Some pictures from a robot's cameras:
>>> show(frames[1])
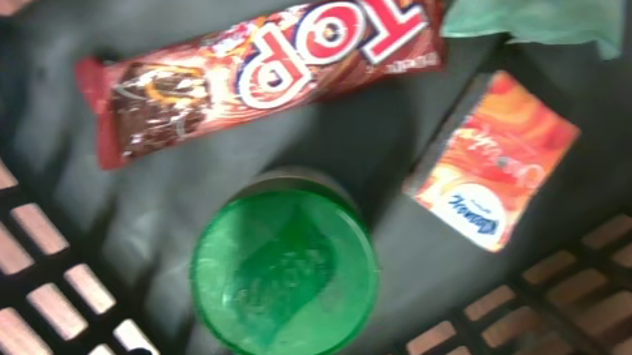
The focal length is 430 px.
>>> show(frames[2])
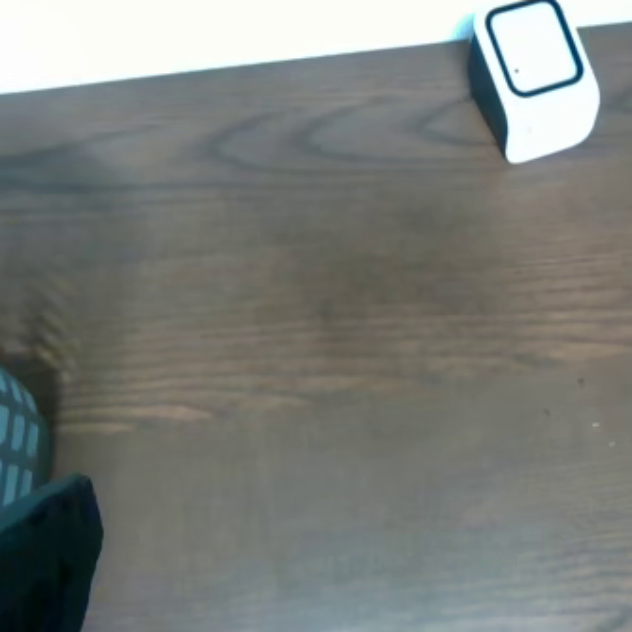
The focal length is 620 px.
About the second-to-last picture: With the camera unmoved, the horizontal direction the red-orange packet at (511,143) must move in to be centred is left.
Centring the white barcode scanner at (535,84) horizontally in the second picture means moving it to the left.
